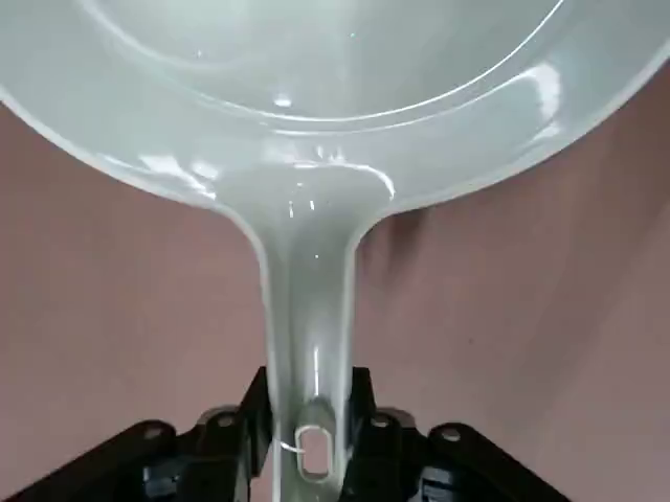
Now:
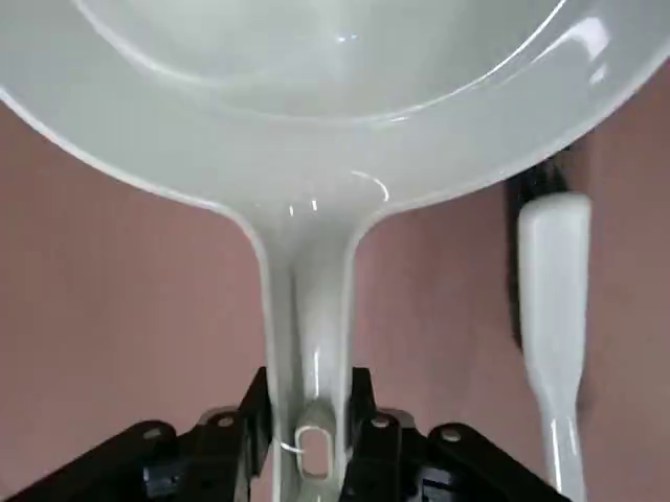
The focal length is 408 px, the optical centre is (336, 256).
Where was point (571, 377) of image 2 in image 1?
out of view
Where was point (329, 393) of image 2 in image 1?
moved
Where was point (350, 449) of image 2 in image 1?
moved
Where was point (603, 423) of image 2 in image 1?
out of view
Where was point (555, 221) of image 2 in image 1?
out of view
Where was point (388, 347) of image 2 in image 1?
[519, 194]
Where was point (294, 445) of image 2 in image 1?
moved
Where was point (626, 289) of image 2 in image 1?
out of view
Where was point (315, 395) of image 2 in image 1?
moved
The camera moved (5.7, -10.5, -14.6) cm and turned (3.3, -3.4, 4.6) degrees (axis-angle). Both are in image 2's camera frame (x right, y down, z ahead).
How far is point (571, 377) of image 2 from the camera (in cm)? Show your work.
Match in image 1: out of view, so can't triangulate
Depth ≈ 26.3 cm
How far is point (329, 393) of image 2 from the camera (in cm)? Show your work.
Match in image 1: it moved, so can't triangulate
Depth ≈ 14.0 cm
